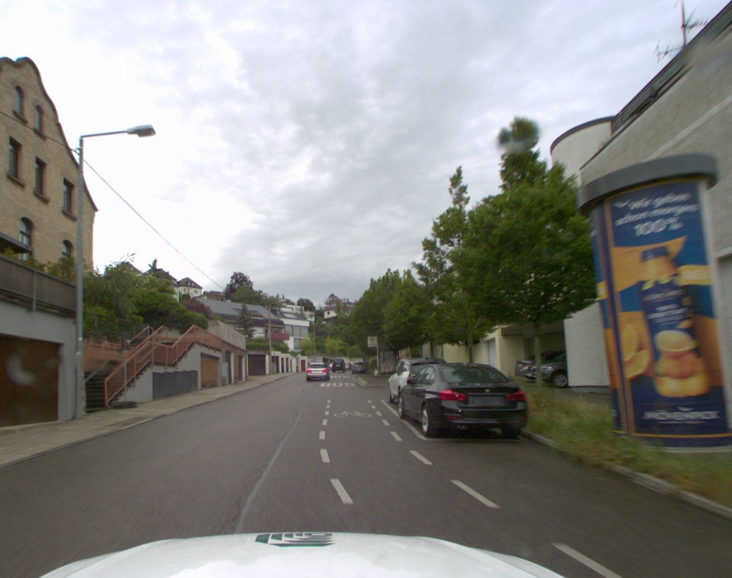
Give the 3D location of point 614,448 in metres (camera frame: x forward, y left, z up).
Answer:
(6.81, -3.29, -2.16)

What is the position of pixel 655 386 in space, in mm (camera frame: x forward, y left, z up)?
(6944, -3782, -1342)

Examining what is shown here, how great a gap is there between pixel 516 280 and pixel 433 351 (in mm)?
30431

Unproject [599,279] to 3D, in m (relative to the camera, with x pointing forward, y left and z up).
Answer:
(7.74, -3.35, 0.08)

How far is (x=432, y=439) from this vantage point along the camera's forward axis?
29.4 feet

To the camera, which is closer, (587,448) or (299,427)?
(587,448)

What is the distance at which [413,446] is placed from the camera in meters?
8.15

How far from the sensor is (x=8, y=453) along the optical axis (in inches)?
278

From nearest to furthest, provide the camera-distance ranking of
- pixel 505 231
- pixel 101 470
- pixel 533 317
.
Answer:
pixel 101 470
pixel 505 231
pixel 533 317

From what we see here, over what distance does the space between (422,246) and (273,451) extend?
487 inches

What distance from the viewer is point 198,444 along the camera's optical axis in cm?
810

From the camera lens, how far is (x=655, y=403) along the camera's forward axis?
22.6ft

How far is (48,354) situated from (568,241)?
13.5 metres

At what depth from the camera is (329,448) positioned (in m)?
7.70

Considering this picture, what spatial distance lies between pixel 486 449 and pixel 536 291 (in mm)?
4278

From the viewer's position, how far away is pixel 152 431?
32.6 feet

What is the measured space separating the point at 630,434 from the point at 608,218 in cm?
302

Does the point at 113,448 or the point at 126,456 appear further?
the point at 113,448

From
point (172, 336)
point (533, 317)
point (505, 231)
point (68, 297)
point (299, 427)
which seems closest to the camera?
point (299, 427)

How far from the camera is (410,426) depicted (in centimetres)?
1056

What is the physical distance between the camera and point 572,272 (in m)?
11.1

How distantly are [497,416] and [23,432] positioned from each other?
10.0 metres

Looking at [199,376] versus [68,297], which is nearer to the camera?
[68,297]
